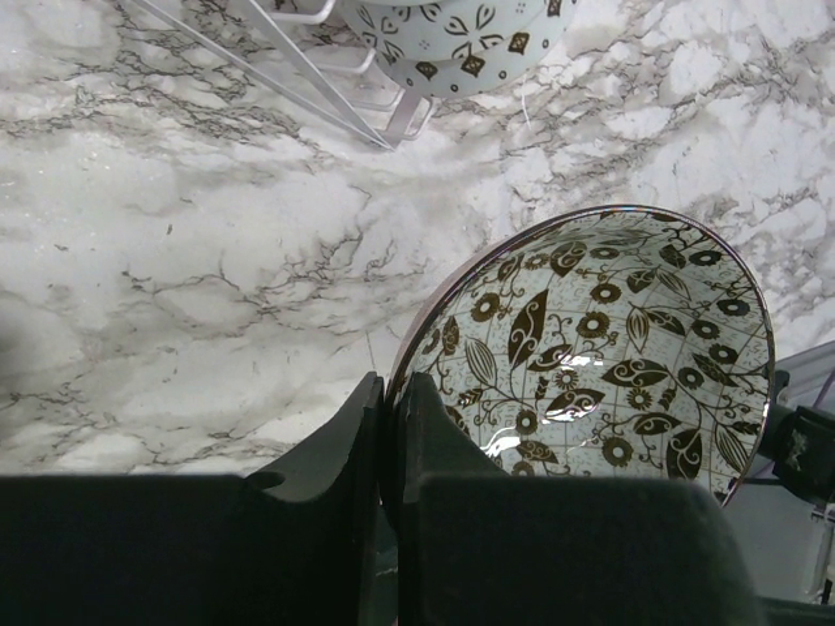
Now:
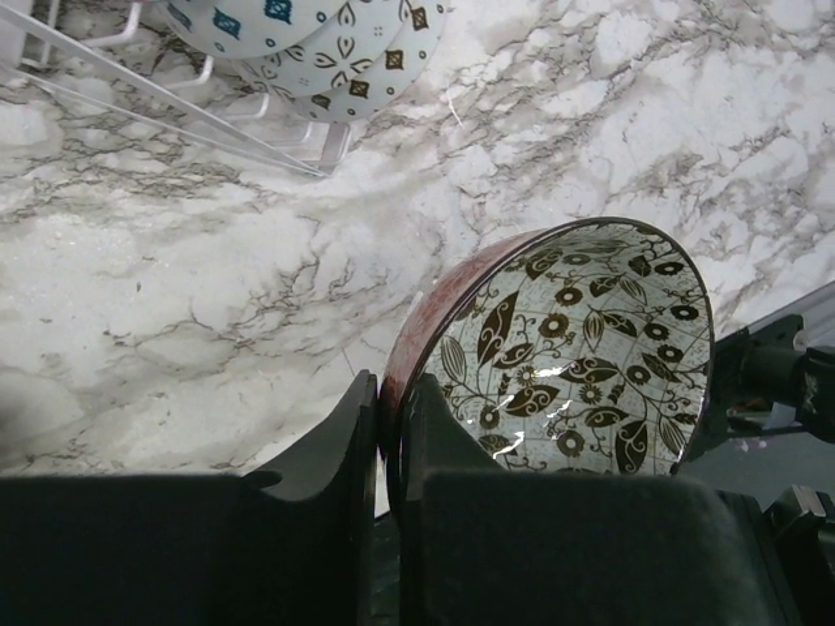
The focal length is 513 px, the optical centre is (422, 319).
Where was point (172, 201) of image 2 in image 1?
[224, 143]
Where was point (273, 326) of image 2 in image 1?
[302, 297]
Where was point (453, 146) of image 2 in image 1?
[516, 144]
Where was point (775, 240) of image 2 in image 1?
[782, 297]
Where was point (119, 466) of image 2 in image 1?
[111, 420]
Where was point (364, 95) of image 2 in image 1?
[475, 74]
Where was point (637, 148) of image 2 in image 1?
[683, 182]
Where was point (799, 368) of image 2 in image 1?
[787, 424]
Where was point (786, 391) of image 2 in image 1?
[769, 444]
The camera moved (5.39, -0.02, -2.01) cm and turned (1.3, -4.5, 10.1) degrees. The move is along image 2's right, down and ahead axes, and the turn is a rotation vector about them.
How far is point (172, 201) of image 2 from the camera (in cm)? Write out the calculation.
Same point in image 1: (224, 143)
Lens distortion: small
Corrected for the turn = (224, 143) rotated by (-1.3, 4.5, -10.1) degrees = (244, 193)
Disparity in x = 244 − 172 = 72 px
Pixels from centre = 244 − 422 = -178 px
Depth = (focal length × move right − pixels from centre × move ahead) ÷ disparity = (513 × 5.39 − (-178) × (-2.01)) ÷ 72 = (2765.07 − 357.78) ÷ 72 = 2407.29 ÷ 72 = 33.4 cm
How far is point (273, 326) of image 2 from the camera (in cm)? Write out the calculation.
Same point in image 1: (302, 297)
Lens distortion: small
Corrected for the turn = (302, 297) rotated by (-1.3, 4.5, -10.1) degrees = (343, 326)
Disparity in x = 343 − 273 = 70 px
Pixels from centre = 343 − 422 = -79 px
Depth = (focal length × move right − pixels from centre × move ahead) ÷ disparity = (513 × 5.39 − (-79) × (-2.01)) ÷ 70 = (2765.07 − 158.79) ÷ 70 = 2606.28 ÷ 70 = 37.2 cm
